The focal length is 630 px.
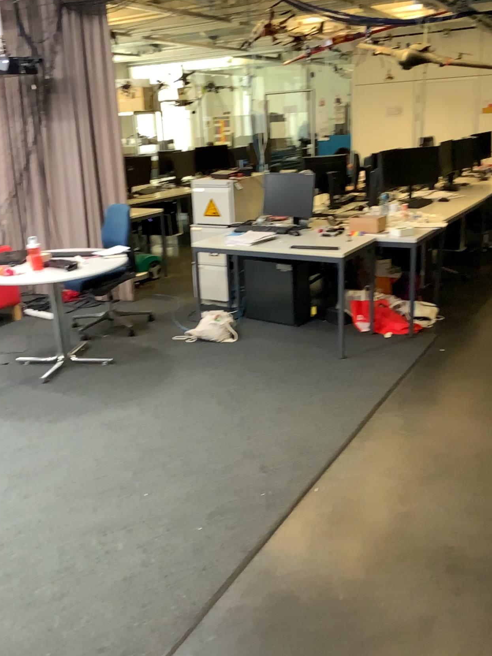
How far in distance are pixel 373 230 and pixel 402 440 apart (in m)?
2.00

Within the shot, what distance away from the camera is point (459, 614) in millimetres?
2085

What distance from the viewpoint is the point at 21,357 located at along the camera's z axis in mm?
4479

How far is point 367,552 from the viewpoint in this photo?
7.81ft

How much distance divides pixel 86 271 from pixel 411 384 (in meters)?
2.12

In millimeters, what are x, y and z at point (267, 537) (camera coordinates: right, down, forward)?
(81, 812, 2480)

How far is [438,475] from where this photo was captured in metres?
2.85

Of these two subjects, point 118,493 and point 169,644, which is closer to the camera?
point 169,644

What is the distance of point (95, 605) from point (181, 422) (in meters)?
1.37

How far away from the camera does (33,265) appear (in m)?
4.12

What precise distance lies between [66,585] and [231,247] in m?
2.68

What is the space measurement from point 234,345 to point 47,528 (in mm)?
2210

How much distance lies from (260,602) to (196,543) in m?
0.40

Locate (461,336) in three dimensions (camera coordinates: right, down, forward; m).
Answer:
(1.54, 0.06, 4.51)

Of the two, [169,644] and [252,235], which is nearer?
[169,644]

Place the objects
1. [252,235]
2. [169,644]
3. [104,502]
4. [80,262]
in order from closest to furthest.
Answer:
[169,644]
[104,502]
[80,262]
[252,235]

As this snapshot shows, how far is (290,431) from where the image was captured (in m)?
3.32

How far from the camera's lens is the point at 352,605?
2.14 metres

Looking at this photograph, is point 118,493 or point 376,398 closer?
point 118,493

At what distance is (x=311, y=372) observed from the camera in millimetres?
4059

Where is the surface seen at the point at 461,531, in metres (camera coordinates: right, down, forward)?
(0.83, 0.78, 2.47)

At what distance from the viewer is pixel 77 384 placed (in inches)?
158

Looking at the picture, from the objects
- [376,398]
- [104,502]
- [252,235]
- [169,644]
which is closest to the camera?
[169,644]
